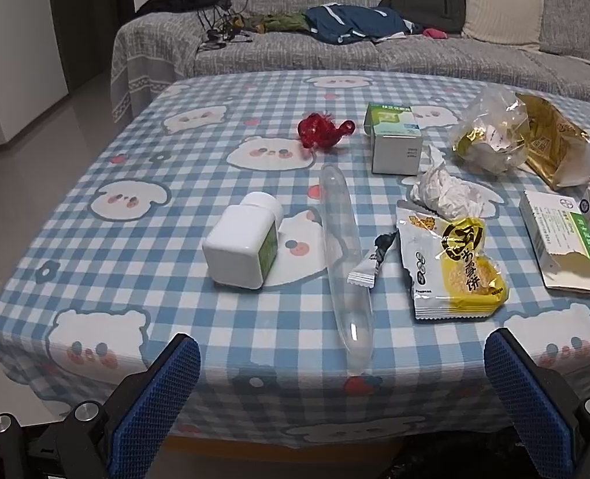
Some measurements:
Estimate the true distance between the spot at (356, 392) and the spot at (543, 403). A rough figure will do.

Approx. 16 cm.

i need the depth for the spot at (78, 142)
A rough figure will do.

Approx. 186 cm.

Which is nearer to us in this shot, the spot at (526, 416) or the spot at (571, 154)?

The spot at (526, 416).

